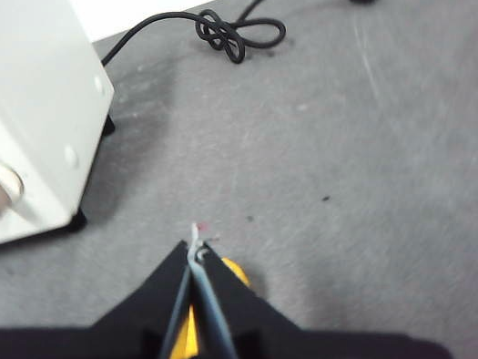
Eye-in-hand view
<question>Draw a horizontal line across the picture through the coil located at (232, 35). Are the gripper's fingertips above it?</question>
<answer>No.</answer>
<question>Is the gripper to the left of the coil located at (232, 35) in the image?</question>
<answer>yes</answer>
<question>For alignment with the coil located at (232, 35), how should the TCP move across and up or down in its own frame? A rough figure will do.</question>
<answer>It's 4 cm right and 5 cm up in the gripper's frame.</answer>
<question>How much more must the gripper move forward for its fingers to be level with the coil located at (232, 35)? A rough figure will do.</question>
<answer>Looks like 40 cm.</answer>
